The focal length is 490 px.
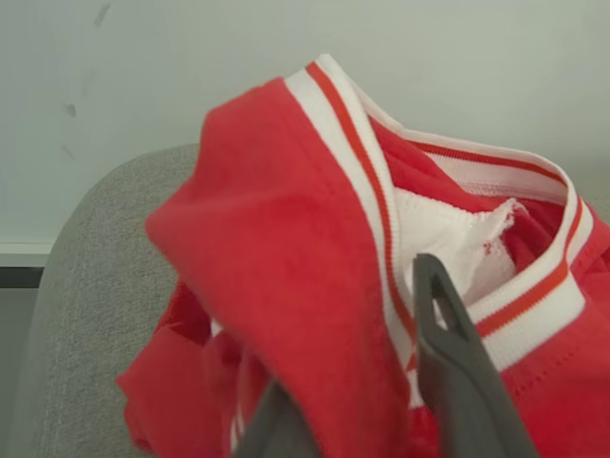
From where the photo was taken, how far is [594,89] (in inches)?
16.90

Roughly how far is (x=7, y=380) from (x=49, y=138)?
9.48 inches

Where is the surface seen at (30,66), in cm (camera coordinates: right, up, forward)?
(-20.8, 12.5, 41.7)

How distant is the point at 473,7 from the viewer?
37.9cm

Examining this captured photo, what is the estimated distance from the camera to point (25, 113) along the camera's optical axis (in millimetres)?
447

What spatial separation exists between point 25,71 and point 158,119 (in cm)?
10.0

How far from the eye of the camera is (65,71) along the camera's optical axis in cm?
42.0

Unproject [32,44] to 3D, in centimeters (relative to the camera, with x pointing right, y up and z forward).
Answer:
(-20.1, 13.8, 40.5)

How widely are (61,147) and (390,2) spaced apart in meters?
0.314

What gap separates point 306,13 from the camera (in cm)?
38.6

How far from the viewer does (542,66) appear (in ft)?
1.361

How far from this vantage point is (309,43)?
1.327 ft

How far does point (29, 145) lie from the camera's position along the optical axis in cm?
46.9

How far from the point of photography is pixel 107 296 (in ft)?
0.787

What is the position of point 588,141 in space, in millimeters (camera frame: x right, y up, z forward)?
(306, 98, 474)

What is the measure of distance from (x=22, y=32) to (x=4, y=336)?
0.306 metres

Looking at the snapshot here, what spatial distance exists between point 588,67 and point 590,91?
0.028 m
